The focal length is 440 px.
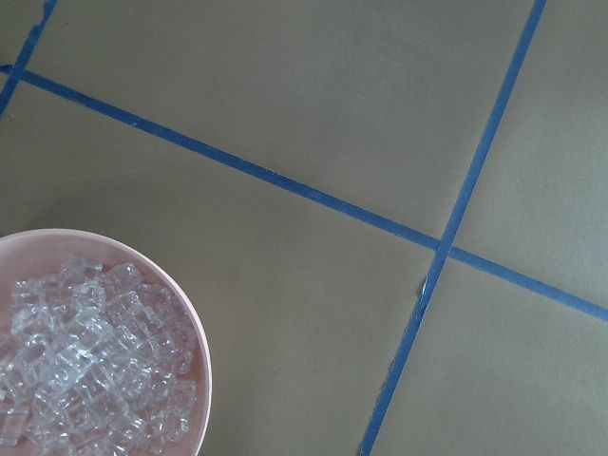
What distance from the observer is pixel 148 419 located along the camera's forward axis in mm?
326

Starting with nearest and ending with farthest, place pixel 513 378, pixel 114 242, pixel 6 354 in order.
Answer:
pixel 114 242, pixel 6 354, pixel 513 378

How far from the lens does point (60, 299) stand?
0.328 meters

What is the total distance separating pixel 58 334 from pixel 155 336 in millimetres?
69

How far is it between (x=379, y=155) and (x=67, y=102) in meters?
0.276

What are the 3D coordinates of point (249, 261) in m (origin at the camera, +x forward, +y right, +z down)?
(0.376, -0.048, 0.030)

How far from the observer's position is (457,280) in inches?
14.95

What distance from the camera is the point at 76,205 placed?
0.376 metres

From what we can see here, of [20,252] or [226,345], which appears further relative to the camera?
[226,345]

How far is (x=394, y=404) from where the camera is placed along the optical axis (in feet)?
1.218

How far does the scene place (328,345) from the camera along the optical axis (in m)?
0.373

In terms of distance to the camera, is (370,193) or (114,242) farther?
(370,193)

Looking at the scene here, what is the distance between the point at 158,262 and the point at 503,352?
30.5 cm

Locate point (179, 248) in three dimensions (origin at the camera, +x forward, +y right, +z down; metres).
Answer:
(0.376, -0.108, 0.019)

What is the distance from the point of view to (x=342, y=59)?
391 mm

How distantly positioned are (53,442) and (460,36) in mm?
469

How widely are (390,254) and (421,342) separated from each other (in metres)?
0.079

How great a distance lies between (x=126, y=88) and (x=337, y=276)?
0.808 feet

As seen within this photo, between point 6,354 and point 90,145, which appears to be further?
point 90,145

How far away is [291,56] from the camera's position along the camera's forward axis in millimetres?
390

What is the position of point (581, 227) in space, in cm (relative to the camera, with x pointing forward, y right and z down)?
(38.6, 24.4, 0.1)

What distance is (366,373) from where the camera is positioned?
1.221ft

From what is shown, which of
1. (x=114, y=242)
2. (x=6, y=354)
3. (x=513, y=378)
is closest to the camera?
(x=114, y=242)
